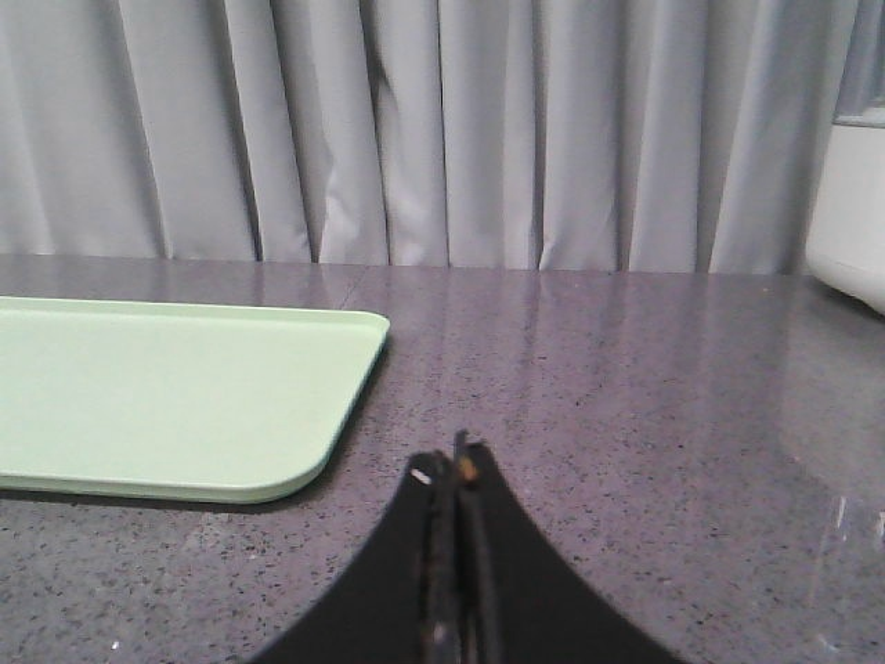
### is the gripper right of the light green tray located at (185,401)
(yes/no)
Yes.

### Is the light green tray still farther away than 40 cm along the line the tool tip is pointing? (yes/no)
No.

